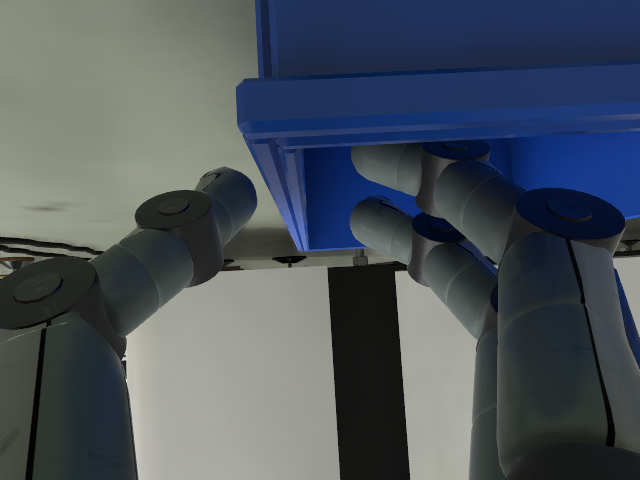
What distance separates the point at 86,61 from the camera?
0.161 metres

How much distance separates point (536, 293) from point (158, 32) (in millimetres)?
144

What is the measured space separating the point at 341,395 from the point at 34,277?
77.4cm

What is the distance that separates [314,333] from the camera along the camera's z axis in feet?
2.151

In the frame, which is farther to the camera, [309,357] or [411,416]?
[309,357]

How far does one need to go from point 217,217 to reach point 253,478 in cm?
62.3

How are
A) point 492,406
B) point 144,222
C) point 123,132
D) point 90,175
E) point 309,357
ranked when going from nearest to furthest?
1. point 492,406
2. point 144,222
3. point 123,132
4. point 90,175
5. point 309,357

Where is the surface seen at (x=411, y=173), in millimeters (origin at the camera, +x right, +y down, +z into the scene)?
(23, -16, 105)

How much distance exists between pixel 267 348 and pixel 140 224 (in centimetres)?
56.7

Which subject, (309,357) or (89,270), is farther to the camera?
(309,357)

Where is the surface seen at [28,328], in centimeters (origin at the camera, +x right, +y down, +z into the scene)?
(-5.0, 1.5, 7.2)

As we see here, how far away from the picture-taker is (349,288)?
0.819 meters

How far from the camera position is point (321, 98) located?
4.8 cm

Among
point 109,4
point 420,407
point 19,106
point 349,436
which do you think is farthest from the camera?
point 349,436

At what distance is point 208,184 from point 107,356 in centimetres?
5.6

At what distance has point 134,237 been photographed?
0.305 ft

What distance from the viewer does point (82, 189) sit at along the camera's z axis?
364 mm

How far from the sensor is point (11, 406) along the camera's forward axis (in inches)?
2.28

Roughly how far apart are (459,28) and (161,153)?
25.7 cm

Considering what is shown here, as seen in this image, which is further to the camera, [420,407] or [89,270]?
[420,407]

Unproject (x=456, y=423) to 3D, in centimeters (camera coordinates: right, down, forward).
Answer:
(14.5, 19.5, 45.1)

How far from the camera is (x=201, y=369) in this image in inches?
24.27

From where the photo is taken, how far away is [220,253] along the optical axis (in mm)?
111
